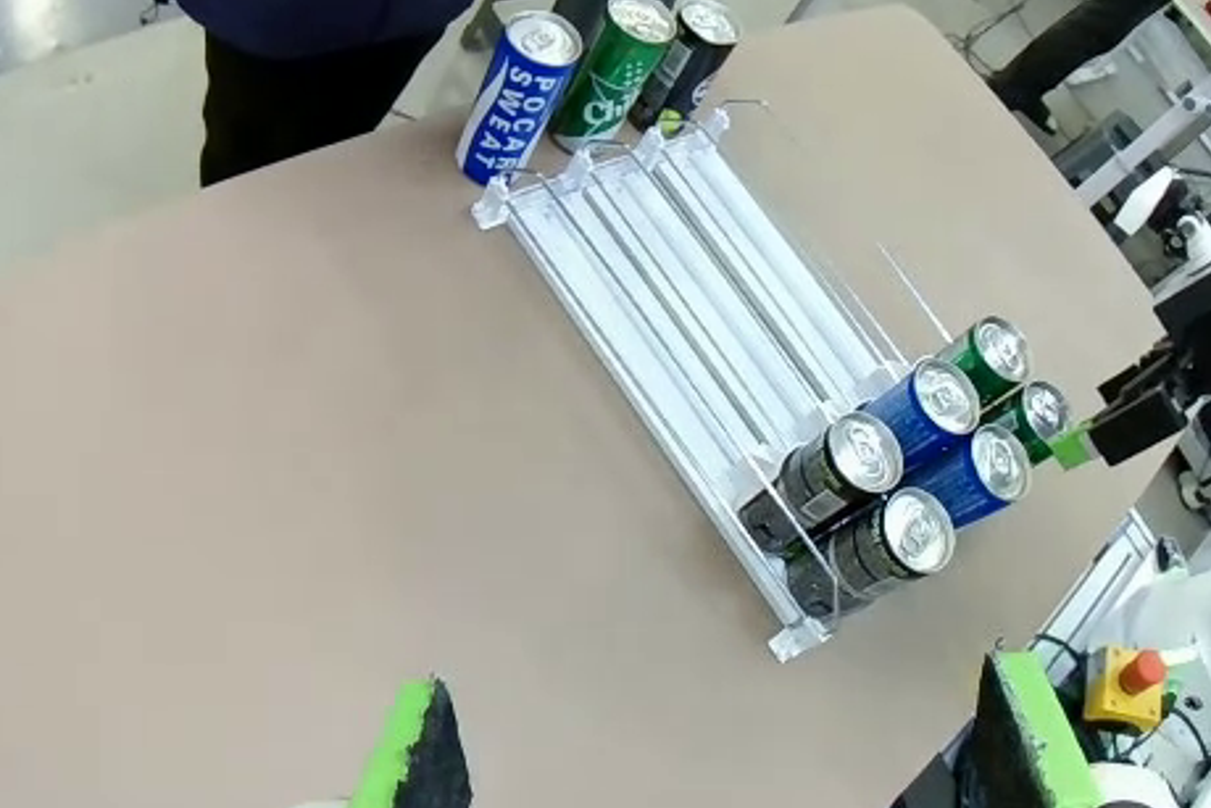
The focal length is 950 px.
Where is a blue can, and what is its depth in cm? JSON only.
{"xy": [538, 48], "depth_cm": 57.8}
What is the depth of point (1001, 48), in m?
2.946
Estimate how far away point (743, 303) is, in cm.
72.1
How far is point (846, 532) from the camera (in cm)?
56.2
